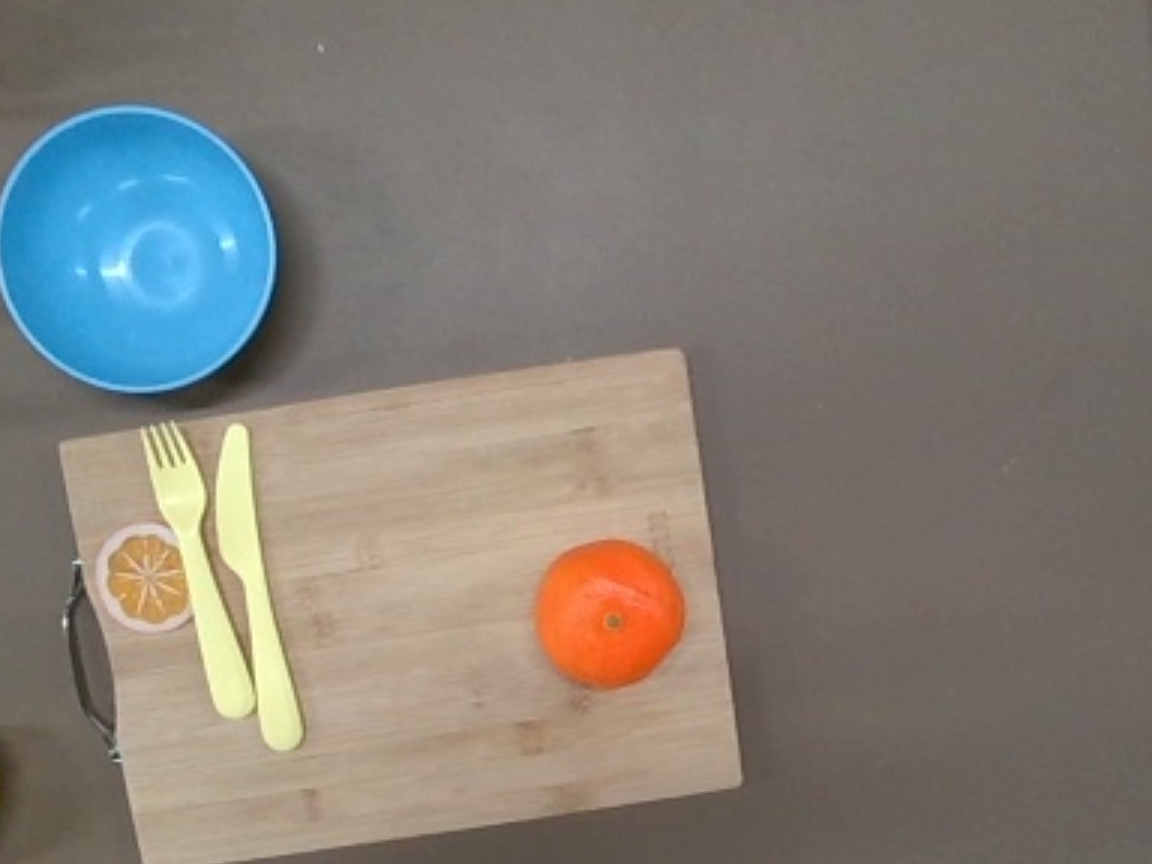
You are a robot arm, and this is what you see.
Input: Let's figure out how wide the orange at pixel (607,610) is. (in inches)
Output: 2.8 in
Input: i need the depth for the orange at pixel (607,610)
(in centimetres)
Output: 55.7 cm
